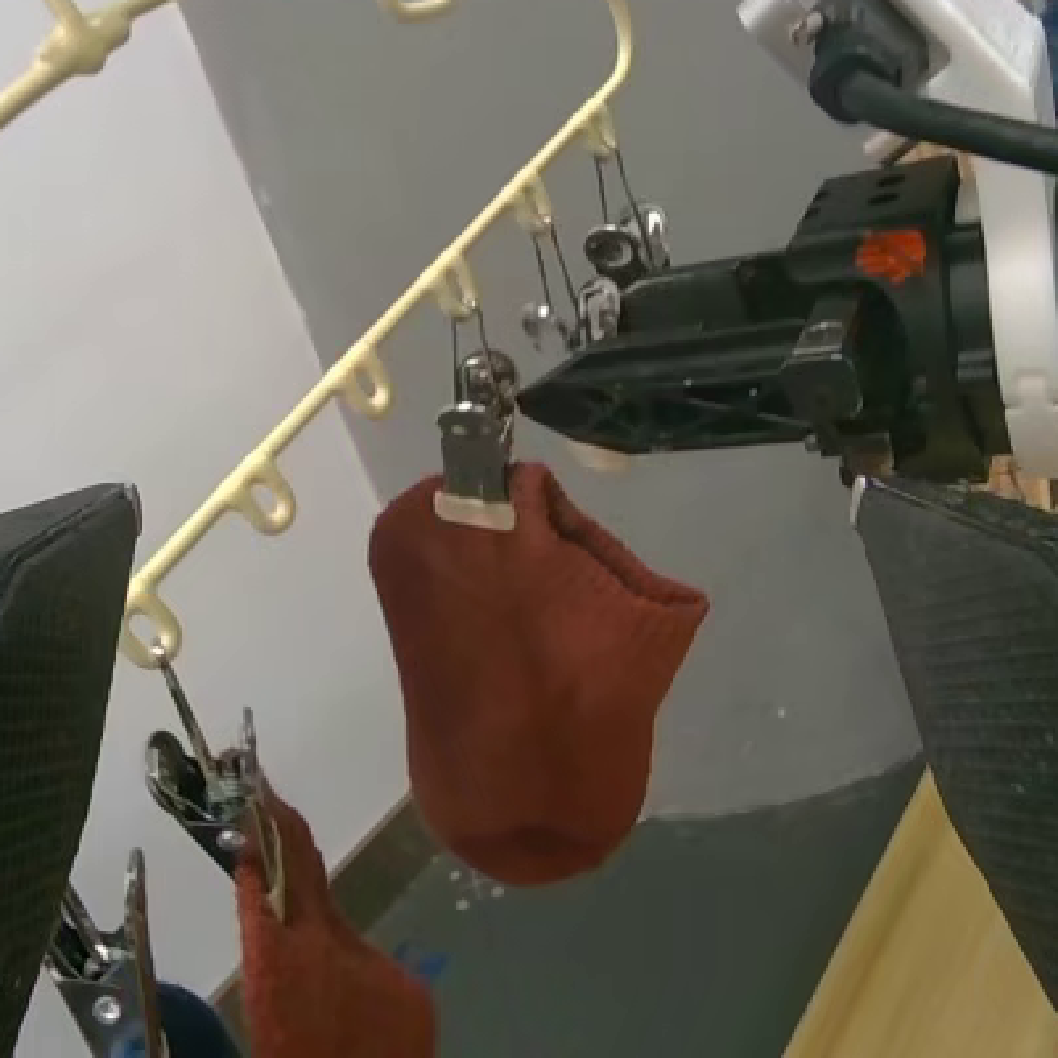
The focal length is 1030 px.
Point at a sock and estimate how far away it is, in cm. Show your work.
Position in the image: (539, 642)
Endpoints: (406, 696), (688, 642)
Apparent span = sqrt((688 - 406)^2 + (696 - 642)^2) = 287 px
Actual span ≈ 7.4 cm
Distance from the camera = focal length * actual span / apparent span = 1030 * 7.4 / 287 = 26.6 cm
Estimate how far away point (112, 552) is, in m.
0.096
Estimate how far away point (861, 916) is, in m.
0.348
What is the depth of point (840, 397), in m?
0.181
